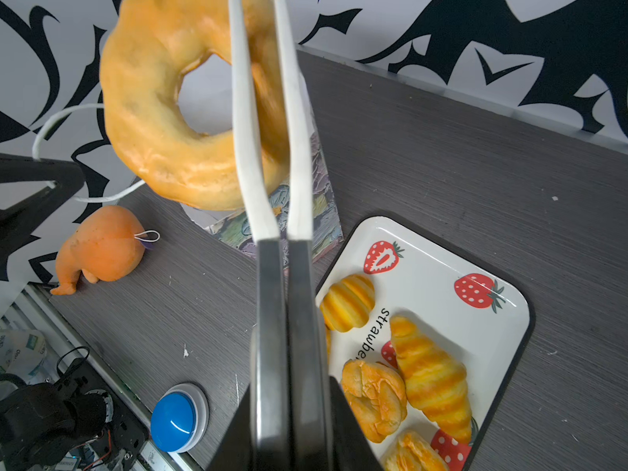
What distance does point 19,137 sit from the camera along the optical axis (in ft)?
1.375

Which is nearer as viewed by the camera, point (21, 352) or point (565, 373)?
point (565, 373)

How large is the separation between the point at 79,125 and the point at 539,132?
831 millimetres

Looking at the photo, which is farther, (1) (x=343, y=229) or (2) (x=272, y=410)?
(1) (x=343, y=229)

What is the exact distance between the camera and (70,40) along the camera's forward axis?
1.396 feet

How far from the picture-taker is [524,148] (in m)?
0.457

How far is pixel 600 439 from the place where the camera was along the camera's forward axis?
339 millimetres

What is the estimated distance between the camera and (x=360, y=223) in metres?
0.452

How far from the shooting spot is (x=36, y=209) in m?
0.177

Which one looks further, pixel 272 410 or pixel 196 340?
pixel 196 340

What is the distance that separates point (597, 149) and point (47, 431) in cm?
86.1

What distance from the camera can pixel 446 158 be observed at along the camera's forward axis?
1.547 feet

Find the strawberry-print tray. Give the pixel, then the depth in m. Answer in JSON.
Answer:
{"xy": [436, 261], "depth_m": 0.419}

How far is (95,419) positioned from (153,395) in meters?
0.082

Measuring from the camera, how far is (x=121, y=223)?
1.426 feet

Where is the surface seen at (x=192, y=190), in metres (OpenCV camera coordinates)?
(-0.059, -0.020, 0.125)

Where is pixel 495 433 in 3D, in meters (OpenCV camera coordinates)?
(0.231, 0.236, 0.353)

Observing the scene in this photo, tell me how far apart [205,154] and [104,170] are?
61.8 centimetres
